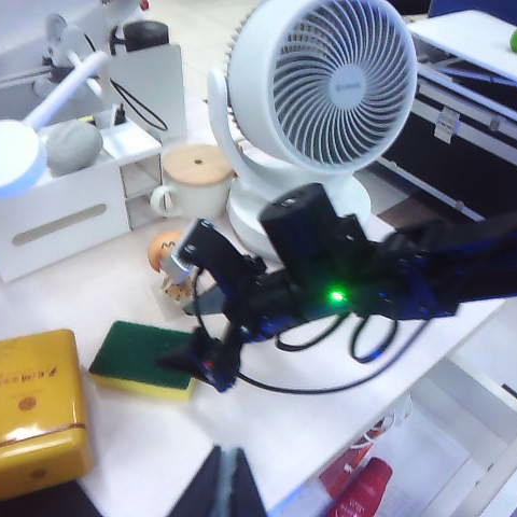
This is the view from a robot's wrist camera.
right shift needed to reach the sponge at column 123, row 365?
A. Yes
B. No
B. No
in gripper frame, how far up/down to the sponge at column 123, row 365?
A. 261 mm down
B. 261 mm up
A. 261 mm down
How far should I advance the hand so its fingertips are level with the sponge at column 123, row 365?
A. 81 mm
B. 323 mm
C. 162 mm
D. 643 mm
B. 323 mm
